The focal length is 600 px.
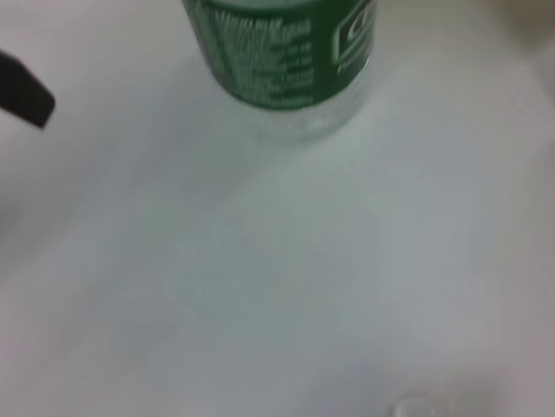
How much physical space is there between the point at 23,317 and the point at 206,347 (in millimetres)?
68

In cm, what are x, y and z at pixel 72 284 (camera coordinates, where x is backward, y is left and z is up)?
(-22.2, 7.5, -2.8)

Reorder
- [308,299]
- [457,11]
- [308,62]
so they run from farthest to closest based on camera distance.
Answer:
[457,11] → [308,299] → [308,62]

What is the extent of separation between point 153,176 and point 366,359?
0.103m

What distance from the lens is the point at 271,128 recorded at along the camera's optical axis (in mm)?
223

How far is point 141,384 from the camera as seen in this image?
208 mm

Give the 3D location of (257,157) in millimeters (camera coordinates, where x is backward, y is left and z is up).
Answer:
(-230, 7, 19)

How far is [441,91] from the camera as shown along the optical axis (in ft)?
0.759

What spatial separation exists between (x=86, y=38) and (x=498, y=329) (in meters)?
0.196

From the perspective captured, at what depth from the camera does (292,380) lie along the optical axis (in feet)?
0.666

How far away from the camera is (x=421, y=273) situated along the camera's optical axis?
210 millimetres

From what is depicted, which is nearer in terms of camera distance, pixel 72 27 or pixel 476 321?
pixel 476 321

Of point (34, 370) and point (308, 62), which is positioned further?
point (34, 370)

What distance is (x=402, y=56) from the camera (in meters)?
0.238

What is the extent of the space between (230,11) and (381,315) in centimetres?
11.1

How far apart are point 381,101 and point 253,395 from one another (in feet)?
0.386

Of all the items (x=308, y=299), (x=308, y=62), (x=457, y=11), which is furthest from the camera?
(x=457, y=11)

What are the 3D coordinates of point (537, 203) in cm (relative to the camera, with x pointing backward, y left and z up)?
(-21.4, -9.1, 0.2)

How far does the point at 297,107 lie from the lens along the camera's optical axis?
0.662ft

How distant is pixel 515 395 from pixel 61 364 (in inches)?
6.00

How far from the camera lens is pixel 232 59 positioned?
181mm

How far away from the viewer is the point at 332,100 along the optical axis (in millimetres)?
205

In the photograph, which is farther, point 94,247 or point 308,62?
point 94,247
